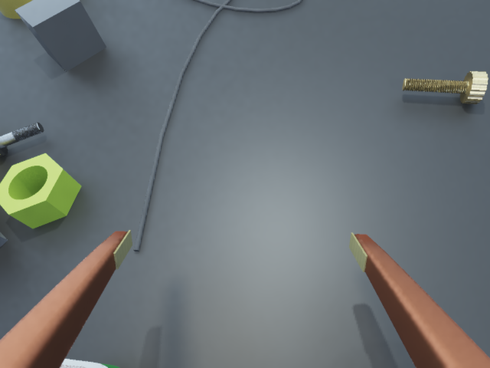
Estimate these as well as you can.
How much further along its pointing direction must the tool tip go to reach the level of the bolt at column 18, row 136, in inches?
Looks like 4.7 in.
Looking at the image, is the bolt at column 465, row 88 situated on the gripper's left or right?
Right, no doubt.
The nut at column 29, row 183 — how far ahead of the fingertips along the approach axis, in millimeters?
Roughly 84 mm.
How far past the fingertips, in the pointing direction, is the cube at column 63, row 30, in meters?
Estimated 0.184 m.
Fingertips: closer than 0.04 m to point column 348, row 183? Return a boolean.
False
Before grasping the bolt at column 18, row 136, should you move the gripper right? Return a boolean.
False
